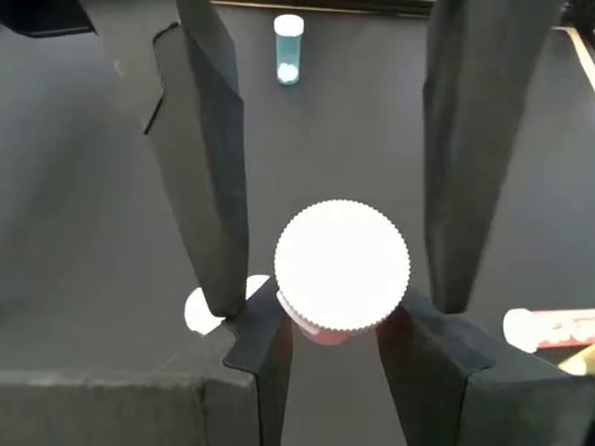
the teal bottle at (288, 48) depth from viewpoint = 39 centimeters
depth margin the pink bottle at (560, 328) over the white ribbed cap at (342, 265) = 17 centimeters
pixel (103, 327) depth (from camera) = 27 centimeters
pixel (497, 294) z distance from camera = 29 centimeters
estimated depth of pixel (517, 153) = 37 centimeters
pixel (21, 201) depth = 33 centimeters
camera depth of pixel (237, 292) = 8 centimeters
